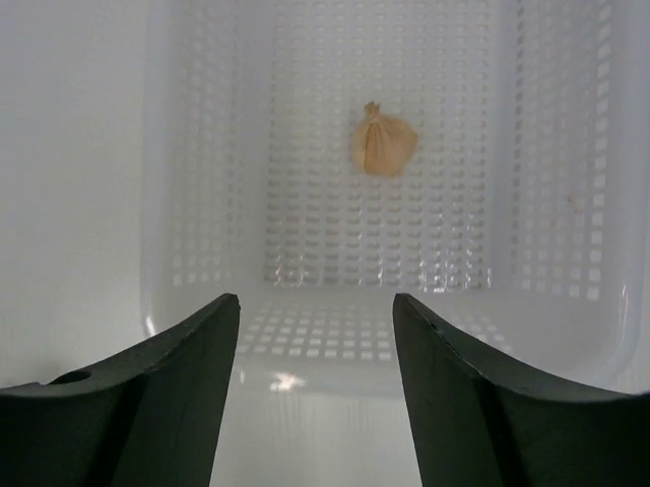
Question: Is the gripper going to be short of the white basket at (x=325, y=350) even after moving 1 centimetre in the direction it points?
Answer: Yes.

